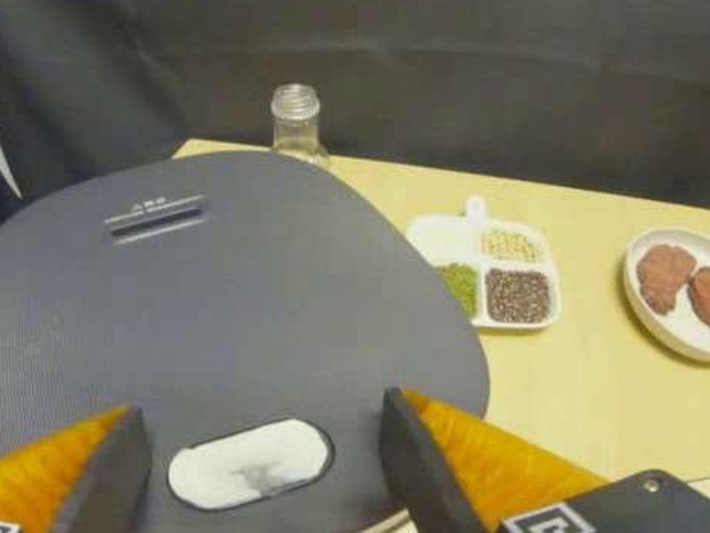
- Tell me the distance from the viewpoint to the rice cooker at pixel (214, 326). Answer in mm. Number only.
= 203
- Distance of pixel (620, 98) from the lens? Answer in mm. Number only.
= 578
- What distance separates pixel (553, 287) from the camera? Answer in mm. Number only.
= 478
